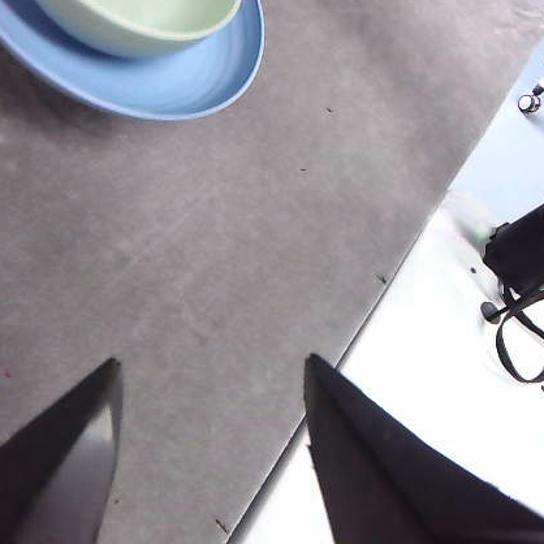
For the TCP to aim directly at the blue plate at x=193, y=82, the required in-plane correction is 17 mm left and 23 mm up.
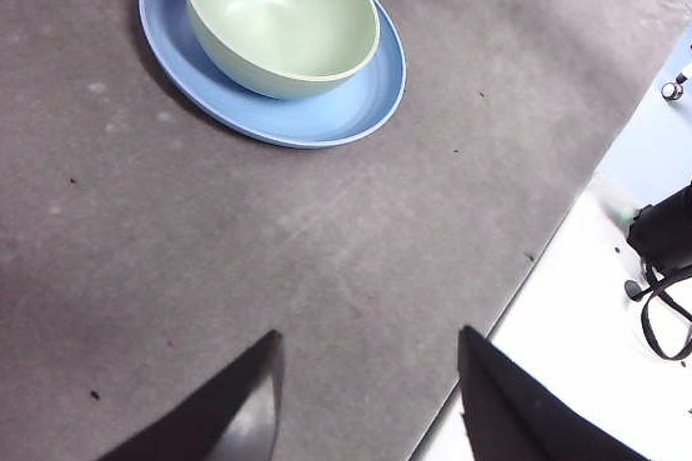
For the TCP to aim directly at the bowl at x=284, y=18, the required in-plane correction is 73 mm left and 55 mm up.
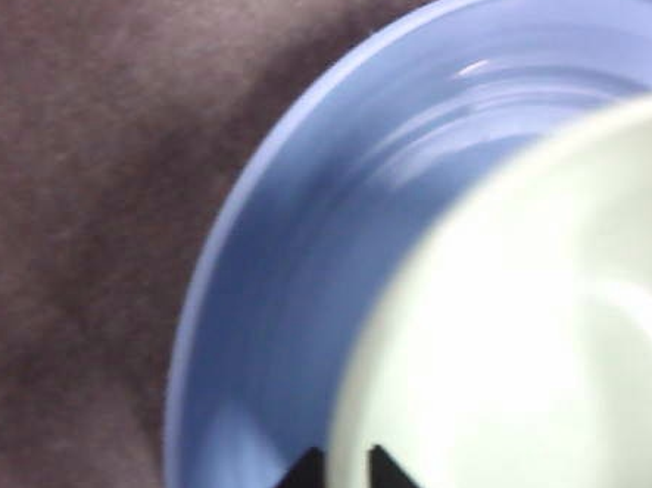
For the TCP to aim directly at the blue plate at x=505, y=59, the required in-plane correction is 36 mm right and 70 mm up.
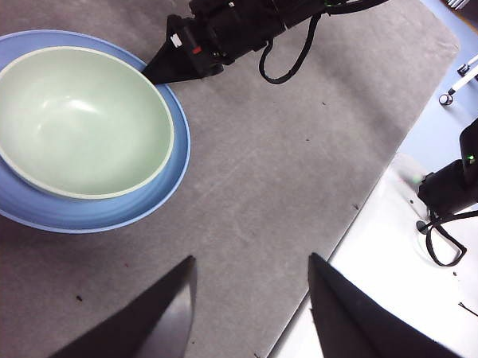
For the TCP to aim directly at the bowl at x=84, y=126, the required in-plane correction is 154 mm left and 1 mm up.
